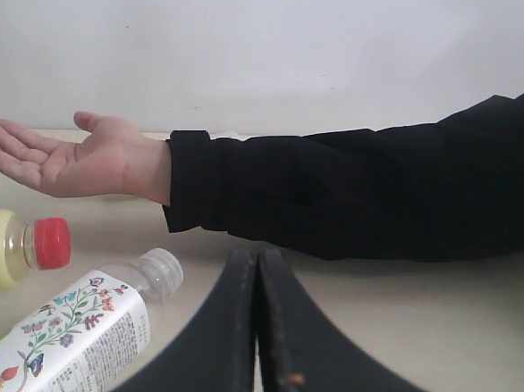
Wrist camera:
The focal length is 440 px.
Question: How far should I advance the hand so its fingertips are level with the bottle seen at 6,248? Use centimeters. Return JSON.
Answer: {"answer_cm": 18.2}

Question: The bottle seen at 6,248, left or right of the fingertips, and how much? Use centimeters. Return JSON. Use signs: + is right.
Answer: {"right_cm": -17.7}

